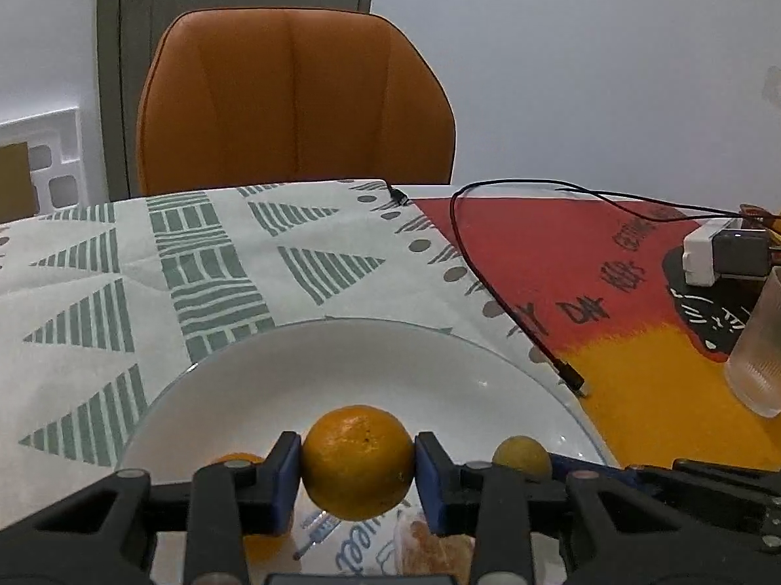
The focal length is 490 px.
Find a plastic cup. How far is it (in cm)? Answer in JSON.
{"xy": [778, 370], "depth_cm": 27.1}
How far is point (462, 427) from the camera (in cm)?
23.6
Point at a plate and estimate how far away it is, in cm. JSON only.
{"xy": [272, 382], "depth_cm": 22.9}
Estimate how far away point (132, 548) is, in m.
0.07
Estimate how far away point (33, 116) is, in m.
1.17
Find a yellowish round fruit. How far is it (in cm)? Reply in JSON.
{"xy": [359, 459], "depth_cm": 13.1}
